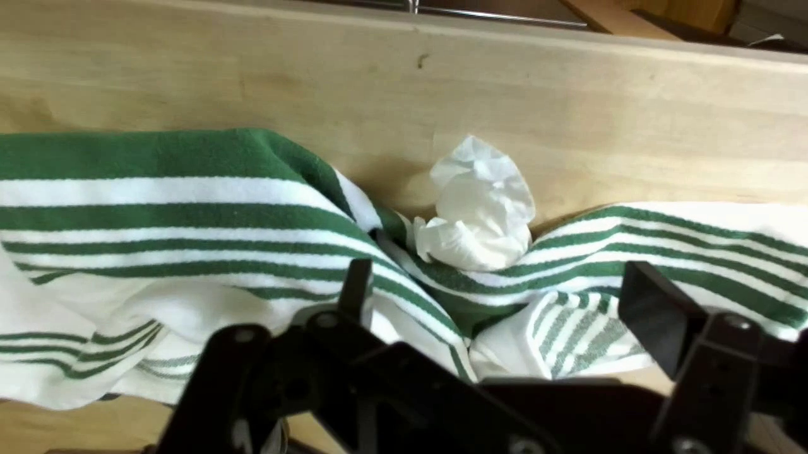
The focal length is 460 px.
**30 mm of clearance, enough for the white napkin?**
No

**From the camera, how far is the white napkin?**
About 230 mm

**What depth would a depth sensor at the camera report for the striped towel seen at x=180, y=234?**
About 210 mm

